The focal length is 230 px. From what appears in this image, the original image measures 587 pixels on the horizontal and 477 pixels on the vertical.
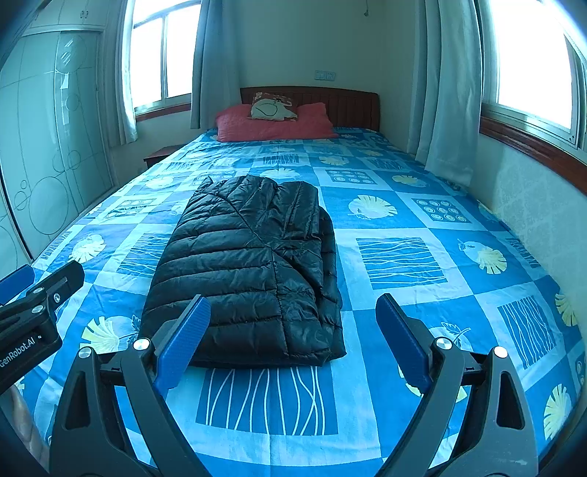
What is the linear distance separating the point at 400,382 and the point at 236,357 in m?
0.20

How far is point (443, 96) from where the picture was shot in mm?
567

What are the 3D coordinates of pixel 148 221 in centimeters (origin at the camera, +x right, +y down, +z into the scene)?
(-38.9, -4.3, 52.0)

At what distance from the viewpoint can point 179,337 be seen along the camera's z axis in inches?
3.22

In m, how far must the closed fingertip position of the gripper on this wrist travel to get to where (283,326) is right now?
0.09

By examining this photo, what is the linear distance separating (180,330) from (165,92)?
2.49 meters

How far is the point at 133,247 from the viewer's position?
0.43 metres

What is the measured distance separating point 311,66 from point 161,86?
1.48 metres

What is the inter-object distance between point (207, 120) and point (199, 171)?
111.0 cm

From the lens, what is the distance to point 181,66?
1.53 m

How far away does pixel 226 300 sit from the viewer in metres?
0.23

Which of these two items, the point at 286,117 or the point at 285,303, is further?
the point at 286,117

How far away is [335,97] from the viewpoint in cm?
159.2

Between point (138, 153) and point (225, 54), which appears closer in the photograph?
point (225, 54)

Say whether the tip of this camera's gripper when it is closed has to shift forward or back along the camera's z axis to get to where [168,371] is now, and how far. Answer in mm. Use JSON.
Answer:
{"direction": "back", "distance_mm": 62}

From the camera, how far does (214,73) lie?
1.40m

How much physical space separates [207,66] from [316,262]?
1915mm

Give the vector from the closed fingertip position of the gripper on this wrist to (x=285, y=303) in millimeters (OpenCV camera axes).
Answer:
(-10, 30, 93)

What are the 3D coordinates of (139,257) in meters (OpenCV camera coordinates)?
(-0.329, 0.041, 0.403)

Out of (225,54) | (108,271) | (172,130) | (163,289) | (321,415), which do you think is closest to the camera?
(321,415)

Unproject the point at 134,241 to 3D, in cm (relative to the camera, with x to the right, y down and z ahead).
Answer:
(-37.8, 1.0, 44.2)

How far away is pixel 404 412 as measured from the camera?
185mm

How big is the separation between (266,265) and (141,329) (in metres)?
0.19

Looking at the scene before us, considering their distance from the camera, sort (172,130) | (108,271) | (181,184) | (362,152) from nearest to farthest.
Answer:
(108,271) < (181,184) < (362,152) < (172,130)

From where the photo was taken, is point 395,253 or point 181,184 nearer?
point 395,253

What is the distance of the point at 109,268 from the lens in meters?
0.36

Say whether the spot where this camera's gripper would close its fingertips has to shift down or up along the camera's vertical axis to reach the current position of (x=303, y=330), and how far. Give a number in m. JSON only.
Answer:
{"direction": "down", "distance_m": 0.052}
